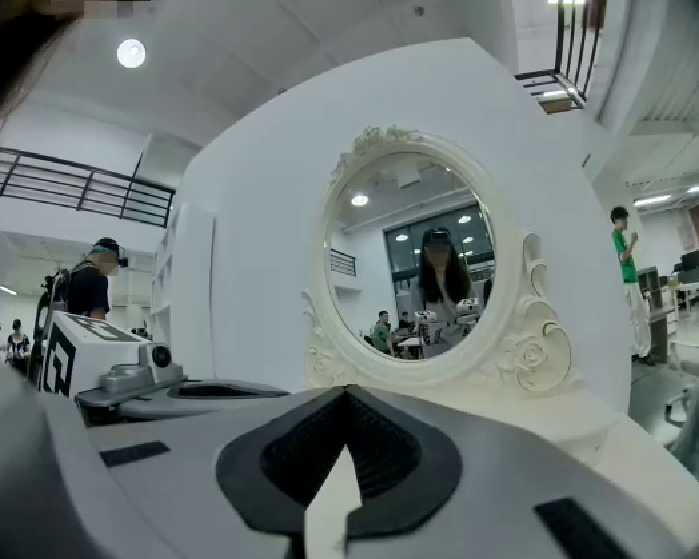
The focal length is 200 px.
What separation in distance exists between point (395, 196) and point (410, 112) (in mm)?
262

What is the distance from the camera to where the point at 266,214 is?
2.789 ft

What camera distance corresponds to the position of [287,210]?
762 mm

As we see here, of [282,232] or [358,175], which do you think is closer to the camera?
[358,175]

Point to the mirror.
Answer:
(419,282)

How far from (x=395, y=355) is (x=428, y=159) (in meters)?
0.524

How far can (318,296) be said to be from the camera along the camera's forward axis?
58.9 centimetres

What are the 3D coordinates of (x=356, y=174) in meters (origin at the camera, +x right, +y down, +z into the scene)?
(0.023, -0.328, 0.591)

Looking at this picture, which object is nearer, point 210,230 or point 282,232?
point 282,232

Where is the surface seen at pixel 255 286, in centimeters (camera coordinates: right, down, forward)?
(-40.6, 2.7, 82.3)

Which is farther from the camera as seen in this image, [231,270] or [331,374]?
[231,270]

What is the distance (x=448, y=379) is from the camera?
1.201ft

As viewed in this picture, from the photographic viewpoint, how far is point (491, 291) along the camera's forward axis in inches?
14.42

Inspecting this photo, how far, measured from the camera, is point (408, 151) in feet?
1.649

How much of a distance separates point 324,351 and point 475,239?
48.5cm

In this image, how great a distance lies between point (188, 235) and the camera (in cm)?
105.4

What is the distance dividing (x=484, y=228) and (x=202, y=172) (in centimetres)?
247.8

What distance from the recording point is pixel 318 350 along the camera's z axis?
0.565m
